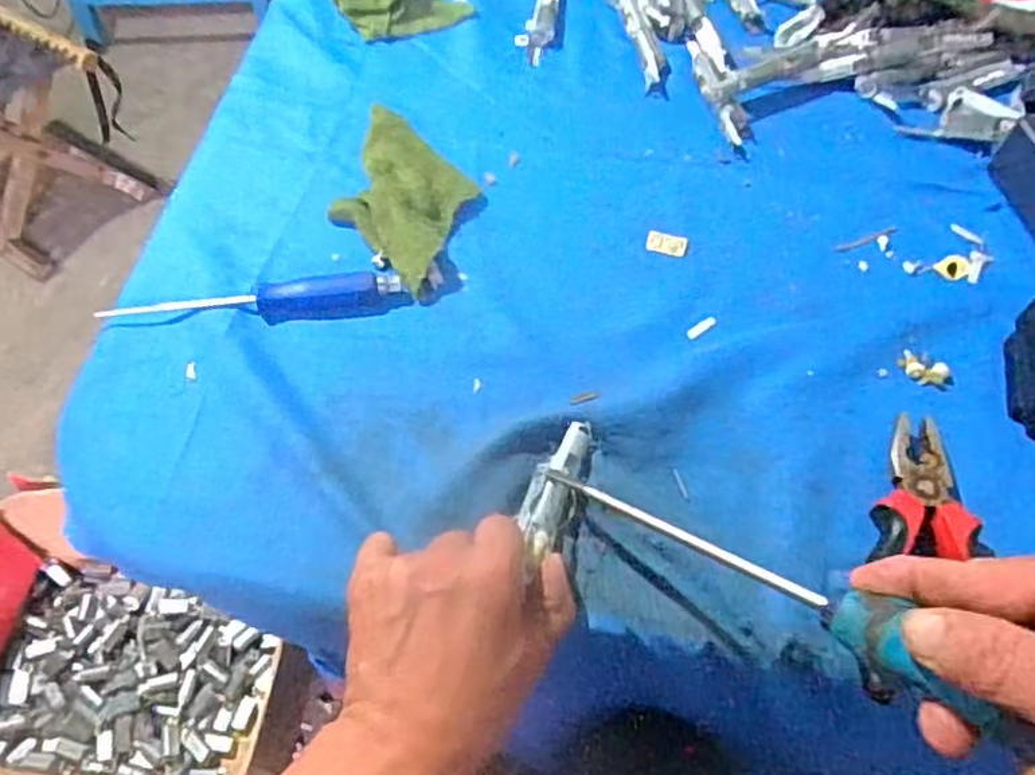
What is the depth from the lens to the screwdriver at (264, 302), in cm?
49.5
